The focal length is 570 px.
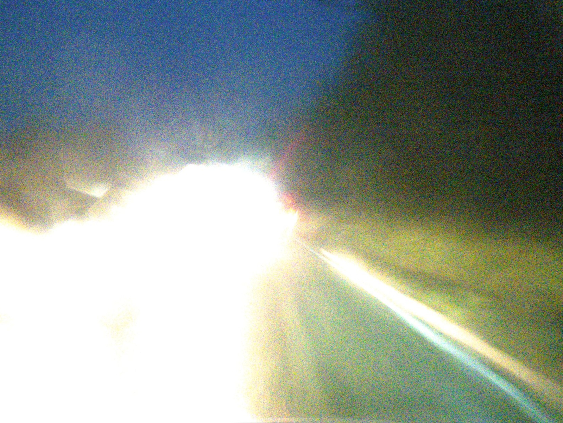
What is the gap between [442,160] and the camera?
22066 millimetres

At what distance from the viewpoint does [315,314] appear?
329 inches

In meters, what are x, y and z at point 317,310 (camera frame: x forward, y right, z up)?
(8.70, 0.55, -1.43)

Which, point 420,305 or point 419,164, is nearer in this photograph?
point 420,305

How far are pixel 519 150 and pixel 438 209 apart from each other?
3826 millimetres

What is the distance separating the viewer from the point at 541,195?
13.7 m

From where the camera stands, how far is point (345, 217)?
115ft

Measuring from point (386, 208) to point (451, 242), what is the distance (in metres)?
13.4

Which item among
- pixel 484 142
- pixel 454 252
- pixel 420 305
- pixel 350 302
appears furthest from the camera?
pixel 484 142

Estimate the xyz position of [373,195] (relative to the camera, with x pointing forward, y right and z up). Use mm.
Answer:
(35397, 5699, 925)

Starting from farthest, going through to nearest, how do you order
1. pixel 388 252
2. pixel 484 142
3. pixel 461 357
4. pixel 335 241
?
pixel 335 241 → pixel 484 142 → pixel 388 252 → pixel 461 357

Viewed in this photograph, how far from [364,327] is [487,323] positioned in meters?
1.58

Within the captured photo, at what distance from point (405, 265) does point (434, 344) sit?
7.43 metres

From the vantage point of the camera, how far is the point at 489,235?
12451 millimetres

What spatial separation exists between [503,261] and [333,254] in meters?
8.22

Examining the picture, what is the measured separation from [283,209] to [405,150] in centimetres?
630

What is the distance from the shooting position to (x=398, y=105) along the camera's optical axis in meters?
25.6

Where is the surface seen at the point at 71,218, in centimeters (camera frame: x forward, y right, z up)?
(1089, -403, -12)

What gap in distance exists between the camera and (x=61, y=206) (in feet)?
29.3

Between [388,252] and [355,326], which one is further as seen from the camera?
[388,252]

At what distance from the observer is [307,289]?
11377mm

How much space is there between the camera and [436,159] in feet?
77.2

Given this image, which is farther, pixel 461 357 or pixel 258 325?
pixel 258 325
